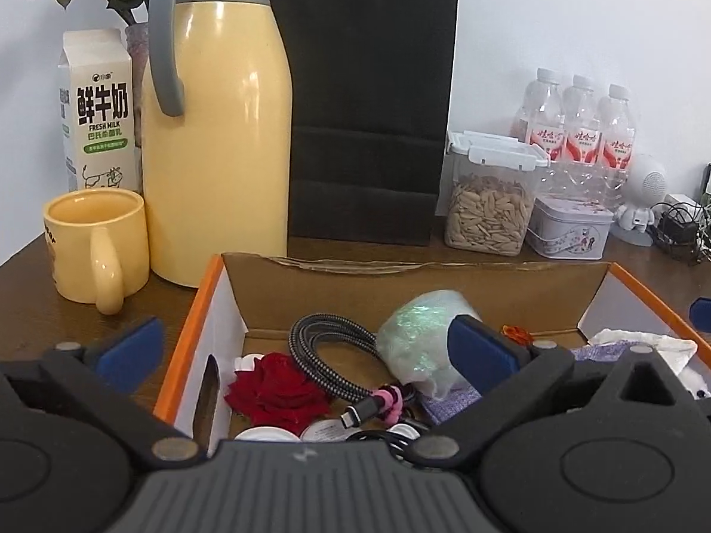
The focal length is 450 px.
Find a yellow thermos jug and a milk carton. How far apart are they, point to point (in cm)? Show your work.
Yellow thermos jug: at (218, 96), depth ≈ 34.1 cm
Milk carton: at (95, 62), depth ≈ 41.8 cm
Difference across the image ≈ 16.8 cm
Depth difference = 41.8 - 34.1 = 7.7 cm
Distance = √(difference across the image² + depth difference²) = √(16.8² + 7.7²) = 18.5 cm
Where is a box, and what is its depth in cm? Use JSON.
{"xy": [248, 301], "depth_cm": 32.2}
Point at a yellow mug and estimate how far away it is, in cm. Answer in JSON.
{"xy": [95, 231], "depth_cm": 32.4}
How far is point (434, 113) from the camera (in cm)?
47.0
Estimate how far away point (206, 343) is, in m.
0.235
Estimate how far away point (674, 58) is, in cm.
51.1
